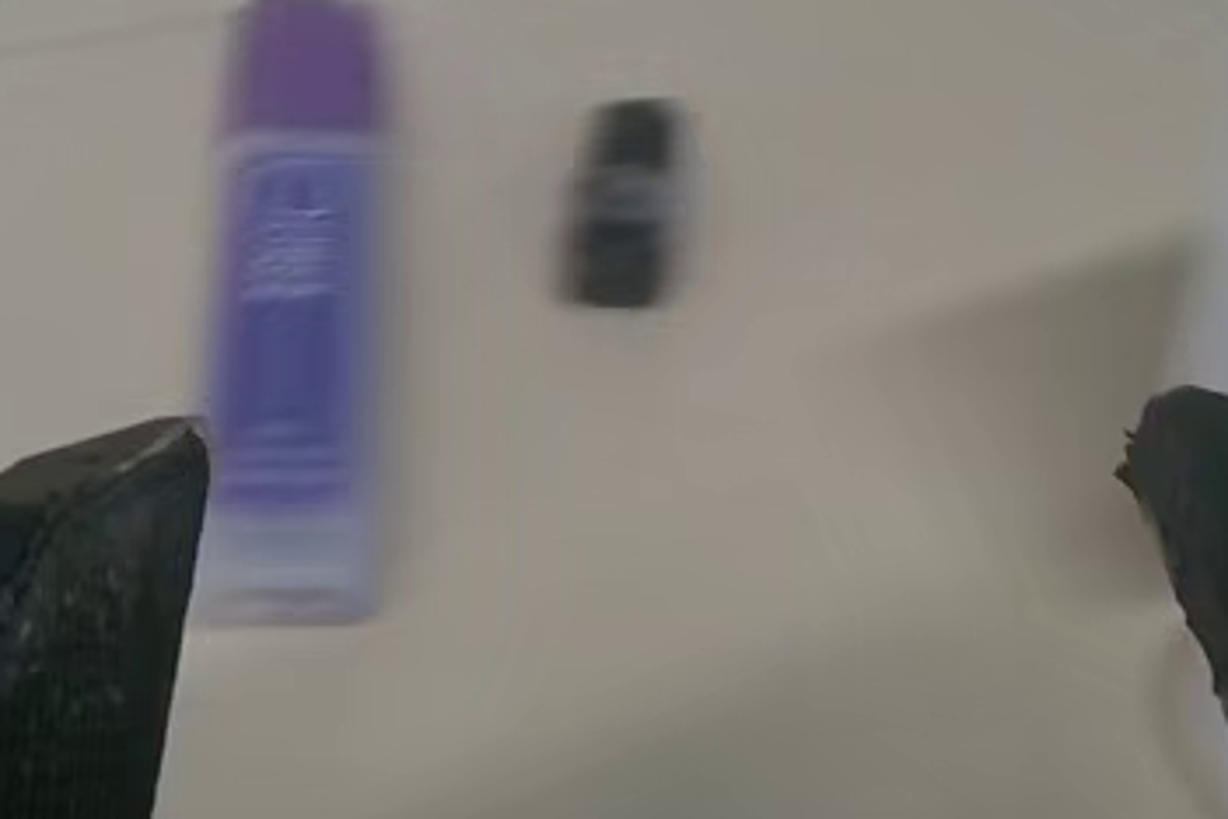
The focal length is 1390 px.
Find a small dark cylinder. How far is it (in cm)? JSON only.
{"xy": [631, 197], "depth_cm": 21.6}
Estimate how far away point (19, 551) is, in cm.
7.2
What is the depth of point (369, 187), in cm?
21.6
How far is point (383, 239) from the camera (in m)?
0.217
